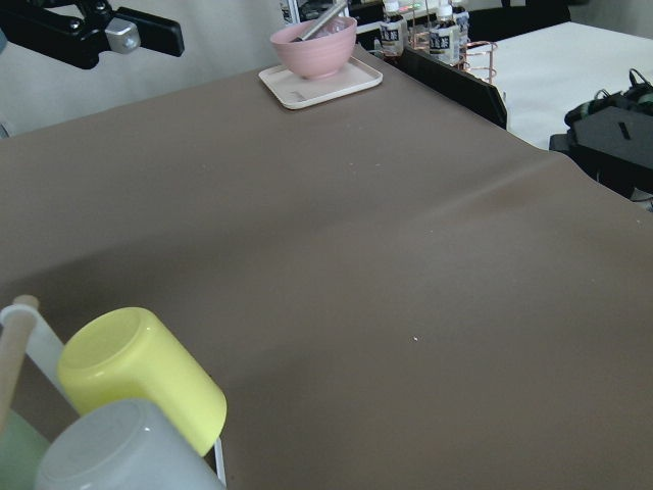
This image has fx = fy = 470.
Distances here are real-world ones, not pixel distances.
- the spot at 429,158–the spot at 511,203 distance: 164 mm
- the spot at 145,161 camera distance: 873 mm
- depth at the spot at 511,203: 558 mm
